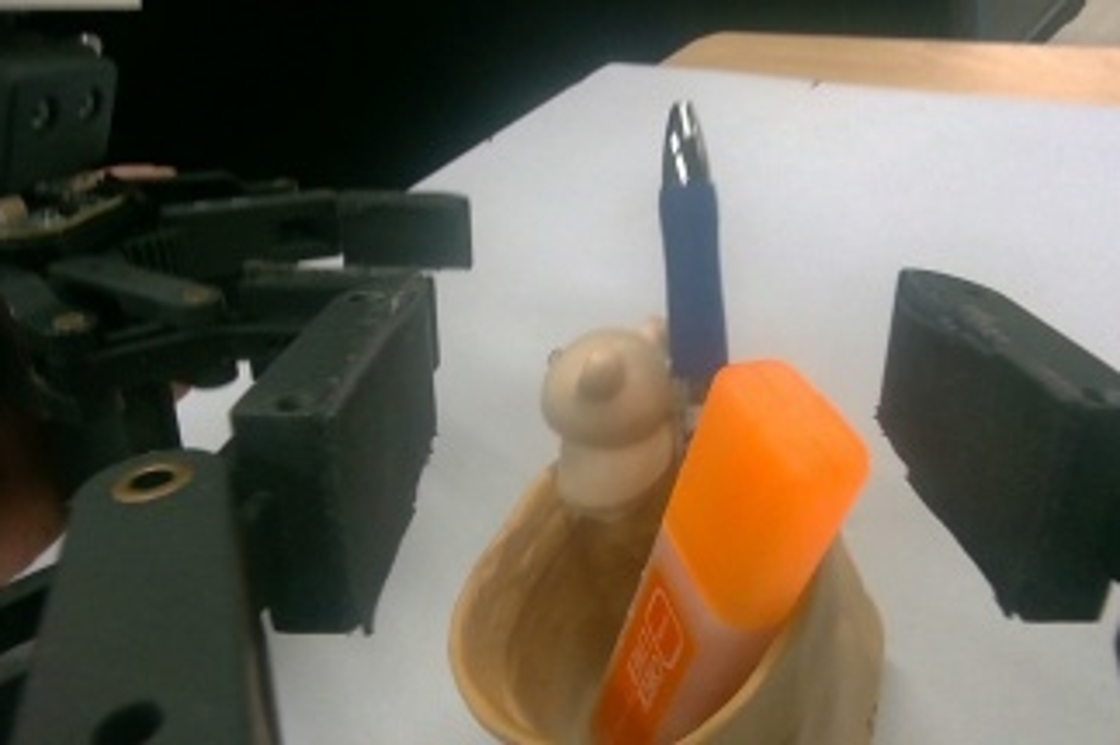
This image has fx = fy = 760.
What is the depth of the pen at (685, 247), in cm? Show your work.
True size ≈ 1.1 cm
Edge pixels: (665, 249), (720, 245)
Size in pixels = √((720 - 665)² + (249 - 245)²) = 55 px
Depth = focal length × true size / size in pixels = 760 × 1.1 / 55 = 15.2 cm
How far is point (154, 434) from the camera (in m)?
0.168
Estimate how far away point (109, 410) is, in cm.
14.6
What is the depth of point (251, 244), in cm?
21.4
